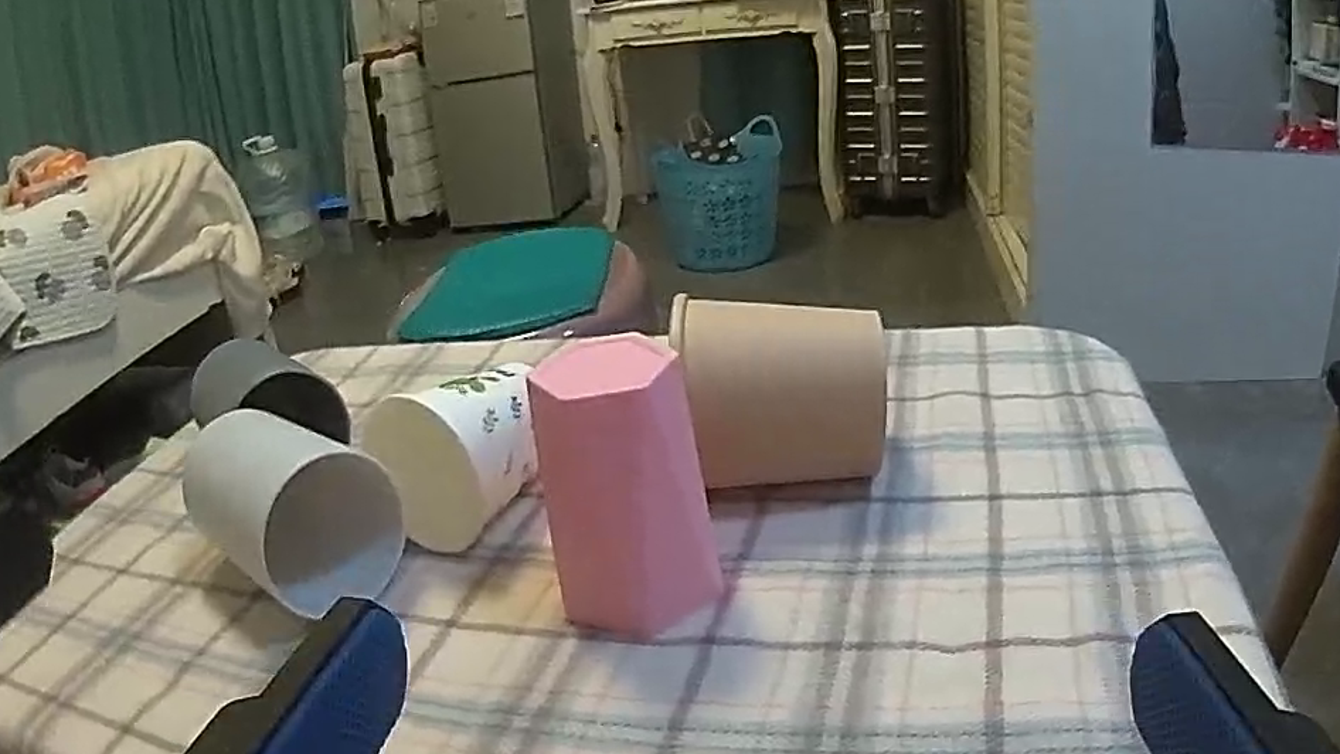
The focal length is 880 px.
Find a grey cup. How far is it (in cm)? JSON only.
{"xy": [265, 391], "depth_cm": 37.6}
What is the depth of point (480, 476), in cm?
33.2
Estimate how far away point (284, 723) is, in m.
0.07
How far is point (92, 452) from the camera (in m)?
1.40
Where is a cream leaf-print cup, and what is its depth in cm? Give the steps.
Location: (456, 448)
Endpoints: (440, 384), (482, 534)
Size in pixels = √((482 − 440)² + (534 − 384)²) = 156 px
Physical size ≈ 6.4 cm
Depth = focal length × physical size / size in pixels = 880 × 6.4 / 156 = 36.1 cm
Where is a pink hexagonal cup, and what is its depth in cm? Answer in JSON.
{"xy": [619, 498], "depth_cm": 28.4}
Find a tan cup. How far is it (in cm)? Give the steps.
Location: (782, 398)
Endpoints: (774, 488), (780, 306)
Size in pixels = √((780 − 774)² + (488 − 306)²) = 182 px
Physical size ≈ 7.6 cm
Depth = focal length × physical size / size in pixels = 880 × 7.6 / 182 = 36.7 cm
